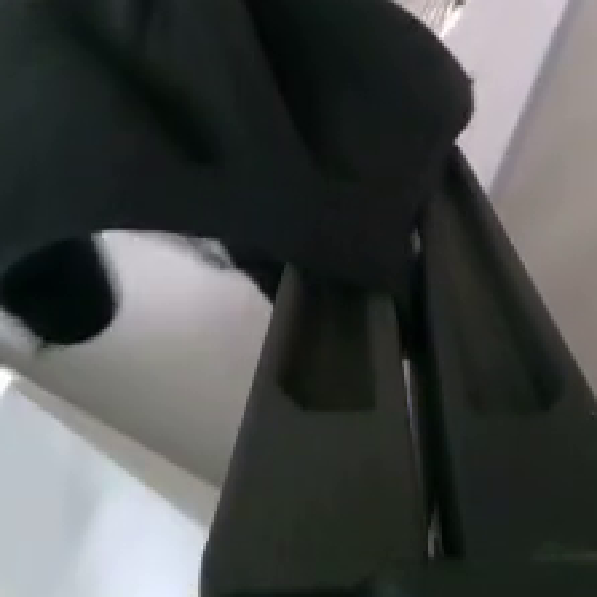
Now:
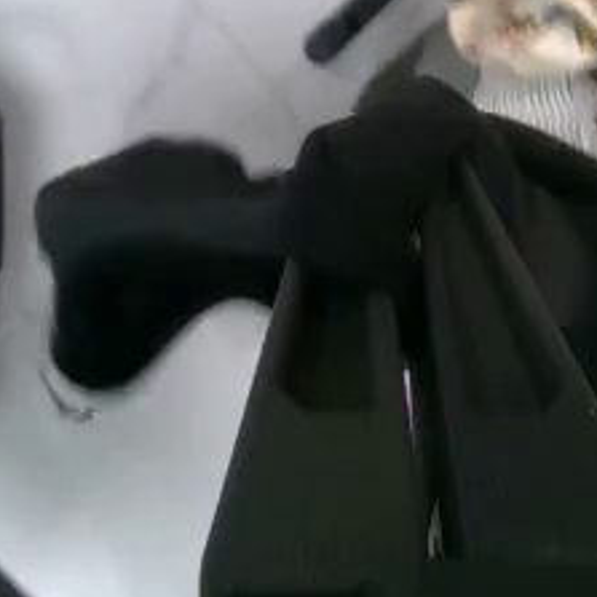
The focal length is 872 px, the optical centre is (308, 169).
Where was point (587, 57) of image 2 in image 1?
out of view
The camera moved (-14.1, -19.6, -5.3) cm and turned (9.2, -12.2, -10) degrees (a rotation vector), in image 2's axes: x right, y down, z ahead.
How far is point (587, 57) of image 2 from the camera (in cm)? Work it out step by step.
Match in image 1: out of view, so can't triangulate
Depth by eye ≈ 58.1 cm
